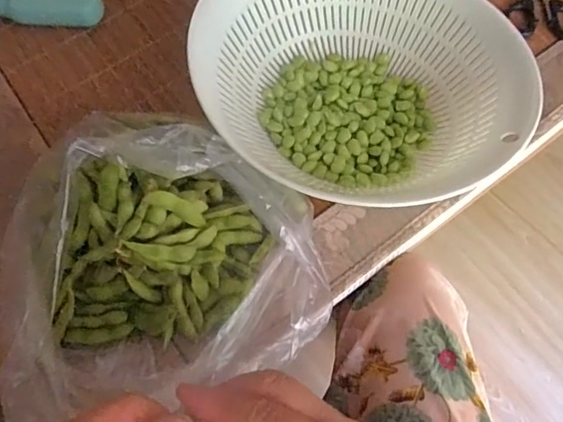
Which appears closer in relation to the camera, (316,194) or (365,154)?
(316,194)

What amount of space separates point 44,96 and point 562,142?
2.999 ft

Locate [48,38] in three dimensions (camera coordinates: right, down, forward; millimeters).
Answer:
(-257, -190, 554)

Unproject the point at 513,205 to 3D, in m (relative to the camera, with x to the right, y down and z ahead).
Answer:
(0.453, -0.010, 0.950)

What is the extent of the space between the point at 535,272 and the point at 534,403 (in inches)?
9.10

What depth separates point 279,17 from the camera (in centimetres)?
48.2

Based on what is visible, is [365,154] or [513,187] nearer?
[365,154]

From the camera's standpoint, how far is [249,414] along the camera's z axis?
8.96 inches

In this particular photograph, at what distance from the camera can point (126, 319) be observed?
1.321ft

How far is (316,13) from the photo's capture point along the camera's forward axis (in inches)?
19.20

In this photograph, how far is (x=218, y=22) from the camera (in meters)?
0.441

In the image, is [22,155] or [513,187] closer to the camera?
[22,155]

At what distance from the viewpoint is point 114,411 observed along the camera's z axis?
0.761 feet

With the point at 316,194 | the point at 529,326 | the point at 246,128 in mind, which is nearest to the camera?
the point at 316,194

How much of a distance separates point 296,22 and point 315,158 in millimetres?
152

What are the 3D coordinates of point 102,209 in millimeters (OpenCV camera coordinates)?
(-139, -1, 389)

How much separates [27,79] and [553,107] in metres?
0.546

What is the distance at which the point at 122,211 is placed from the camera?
0.390 metres

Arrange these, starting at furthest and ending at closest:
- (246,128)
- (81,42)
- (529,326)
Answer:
(529,326)
(81,42)
(246,128)

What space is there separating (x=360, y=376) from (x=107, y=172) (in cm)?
27.6

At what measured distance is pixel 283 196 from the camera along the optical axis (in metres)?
0.409

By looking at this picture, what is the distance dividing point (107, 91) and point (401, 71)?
303mm

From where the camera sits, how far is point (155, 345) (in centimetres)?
40.3
